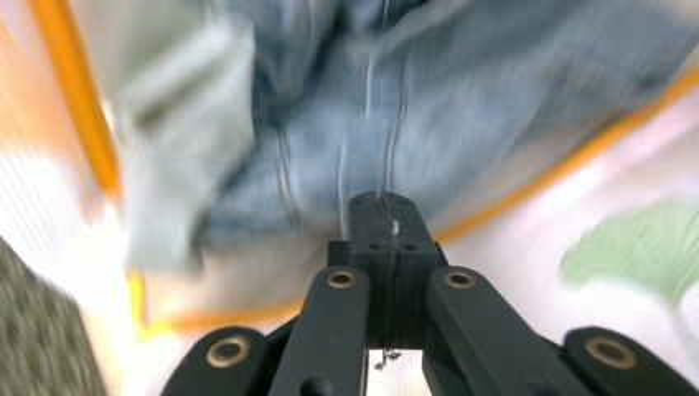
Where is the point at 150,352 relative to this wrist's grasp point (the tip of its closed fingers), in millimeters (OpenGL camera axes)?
(-106, -68, -58)

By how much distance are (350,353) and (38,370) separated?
170 mm

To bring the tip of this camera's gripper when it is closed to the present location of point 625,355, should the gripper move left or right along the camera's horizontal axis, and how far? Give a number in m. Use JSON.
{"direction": "right", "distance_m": 0.031}

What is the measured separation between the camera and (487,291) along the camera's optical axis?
0.067m

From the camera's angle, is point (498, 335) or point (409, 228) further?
point (409, 228)

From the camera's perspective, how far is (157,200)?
4.56 inches

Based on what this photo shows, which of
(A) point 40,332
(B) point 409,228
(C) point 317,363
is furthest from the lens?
(A) point 40,332

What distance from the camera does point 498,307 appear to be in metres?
0.062

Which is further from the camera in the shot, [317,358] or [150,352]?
[150,352]

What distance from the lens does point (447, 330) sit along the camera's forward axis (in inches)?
2.48

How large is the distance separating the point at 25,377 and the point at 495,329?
18.3cm

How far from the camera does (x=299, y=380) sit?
4.8cm

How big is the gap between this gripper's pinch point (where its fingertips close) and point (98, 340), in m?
0.170

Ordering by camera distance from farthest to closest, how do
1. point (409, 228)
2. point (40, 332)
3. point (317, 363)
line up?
point (40, 332)
point (409, 228)
point (317, 363)

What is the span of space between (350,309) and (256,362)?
0.69 inches

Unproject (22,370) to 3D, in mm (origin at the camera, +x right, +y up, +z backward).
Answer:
(-132, -70, -144)

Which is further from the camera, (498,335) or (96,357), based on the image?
(96,357)

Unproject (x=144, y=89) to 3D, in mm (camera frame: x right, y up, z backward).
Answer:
(-63, 33, -110)

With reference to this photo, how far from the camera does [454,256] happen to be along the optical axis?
0.533 ft

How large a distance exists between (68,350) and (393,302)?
6.89 inches

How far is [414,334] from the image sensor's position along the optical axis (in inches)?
3.29

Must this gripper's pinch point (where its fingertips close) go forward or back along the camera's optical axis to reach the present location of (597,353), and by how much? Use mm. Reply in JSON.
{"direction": "back", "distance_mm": 58}

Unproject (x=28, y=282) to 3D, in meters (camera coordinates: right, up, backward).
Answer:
(-0.168, -0.045, -0.187)

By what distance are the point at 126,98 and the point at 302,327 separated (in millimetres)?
97

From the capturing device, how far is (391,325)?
0.083m

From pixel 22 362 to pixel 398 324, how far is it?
0.164m

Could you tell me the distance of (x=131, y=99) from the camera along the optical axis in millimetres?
111
